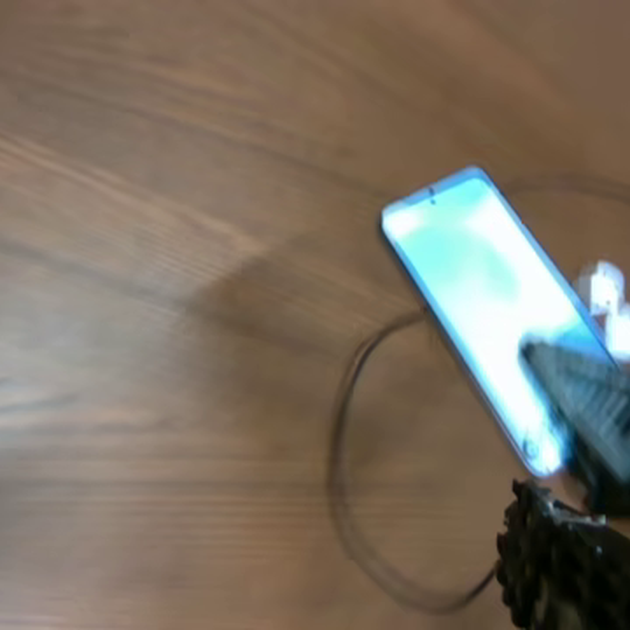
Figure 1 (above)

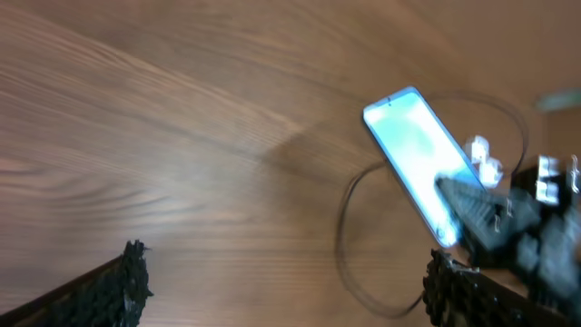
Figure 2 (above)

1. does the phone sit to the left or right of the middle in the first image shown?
Right.
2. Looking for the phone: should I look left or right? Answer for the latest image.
Right.
